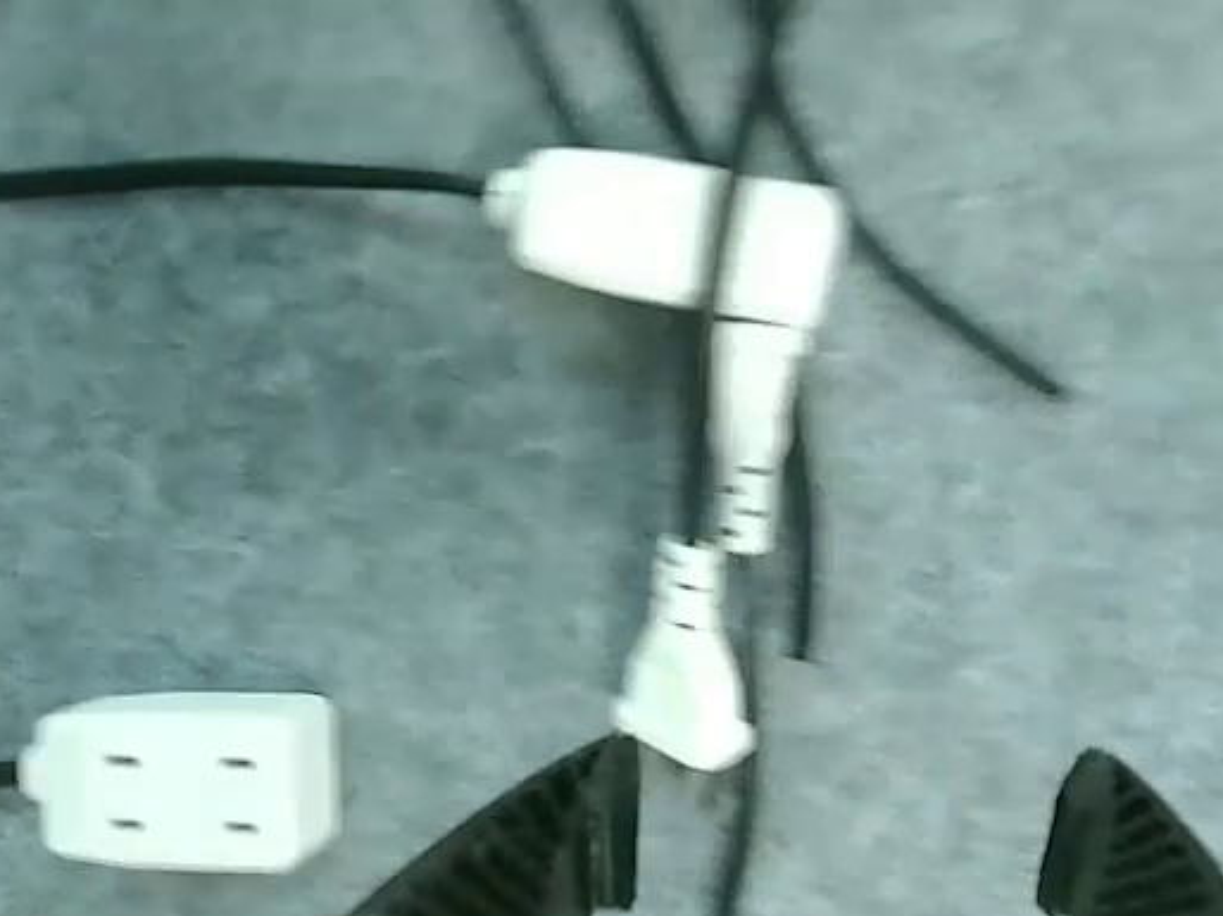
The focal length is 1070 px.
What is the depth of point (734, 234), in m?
0.163
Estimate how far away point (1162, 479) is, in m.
0.194
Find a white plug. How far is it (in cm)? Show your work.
Location: (196, 783)
Opposite edges: (20, 782), (336, 782)
Apparent span = 336 - 20 = 316 px
Real span: about 5.8 cm
Depth = focal length * real span / apparent span = 1070 * 5.8 / 316 = 19.6 cm
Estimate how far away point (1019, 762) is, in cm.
20.2
